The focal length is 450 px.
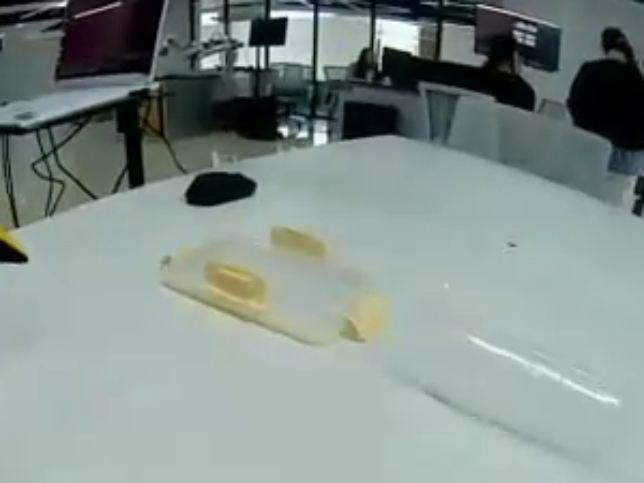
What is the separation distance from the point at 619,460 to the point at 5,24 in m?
5.91

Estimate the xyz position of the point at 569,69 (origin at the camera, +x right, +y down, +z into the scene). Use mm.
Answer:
(2369, -1711, 3623)

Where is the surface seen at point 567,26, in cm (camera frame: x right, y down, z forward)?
(245.9, -220.2, 363.3)

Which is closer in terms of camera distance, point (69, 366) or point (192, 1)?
point (69, 366)

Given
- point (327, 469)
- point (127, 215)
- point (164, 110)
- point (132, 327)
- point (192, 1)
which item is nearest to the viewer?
point (327, 469)

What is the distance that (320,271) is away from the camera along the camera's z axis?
0.42 m

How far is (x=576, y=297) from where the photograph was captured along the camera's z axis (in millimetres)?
439

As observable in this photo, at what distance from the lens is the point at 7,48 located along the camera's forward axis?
3958 mm

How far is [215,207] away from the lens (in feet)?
1.90

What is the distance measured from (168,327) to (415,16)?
5009 mm

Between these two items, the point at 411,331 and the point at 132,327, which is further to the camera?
the point at 411,331

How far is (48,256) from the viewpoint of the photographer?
426 millimetres

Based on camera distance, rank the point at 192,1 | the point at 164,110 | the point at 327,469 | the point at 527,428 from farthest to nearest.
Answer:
the point at 192,1 > the point at 164,110 > the point at 527,428 > the point at 327,469

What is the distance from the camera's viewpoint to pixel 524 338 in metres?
0.35

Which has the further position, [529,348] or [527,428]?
[529,348]

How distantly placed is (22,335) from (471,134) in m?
1.16

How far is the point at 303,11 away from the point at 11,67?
11.196 ft

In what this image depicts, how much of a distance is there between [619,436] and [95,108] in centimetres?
73.8

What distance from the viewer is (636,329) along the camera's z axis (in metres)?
0.39

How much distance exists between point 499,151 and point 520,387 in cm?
97.5

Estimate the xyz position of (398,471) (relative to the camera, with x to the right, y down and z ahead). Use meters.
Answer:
(0.045, 0.121, 0.220)

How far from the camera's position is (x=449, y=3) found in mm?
4302

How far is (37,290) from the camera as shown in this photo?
35.9 cm
